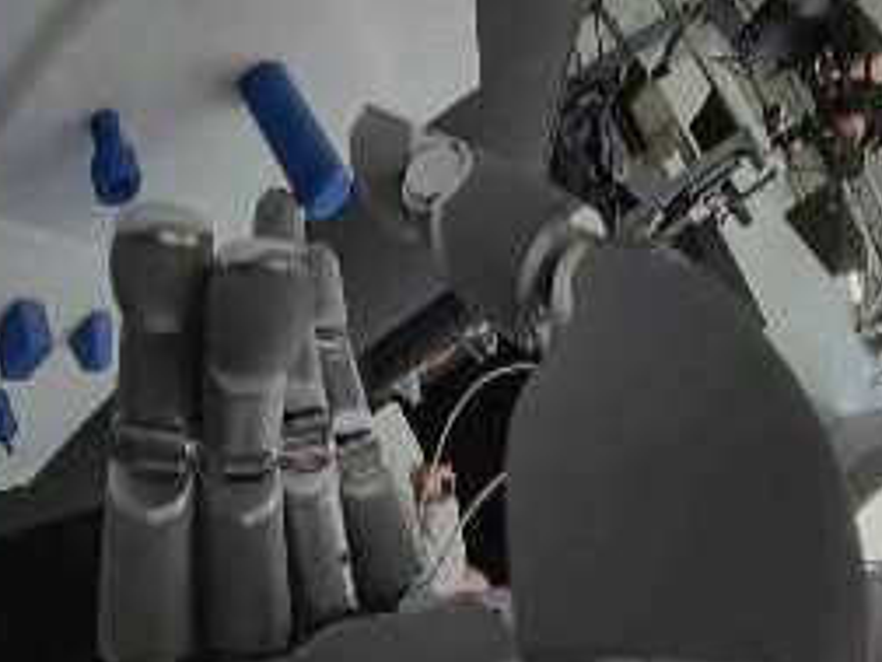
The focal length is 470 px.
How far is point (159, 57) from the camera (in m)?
0.101
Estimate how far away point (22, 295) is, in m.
0.131
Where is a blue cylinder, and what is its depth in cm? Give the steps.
Position in the image: (316, 176)
Edge pixels: (259, 63), (337, 212)
Apparent span = sqrt((337 - 259)**2 + (212 - 63)**2) = 168 px
Physical span ~ 4.5 cm
Distance = focal length * physical span / apparent span = 470 * 4.5 / 168 = 12.6 cm
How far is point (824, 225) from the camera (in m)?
2.213
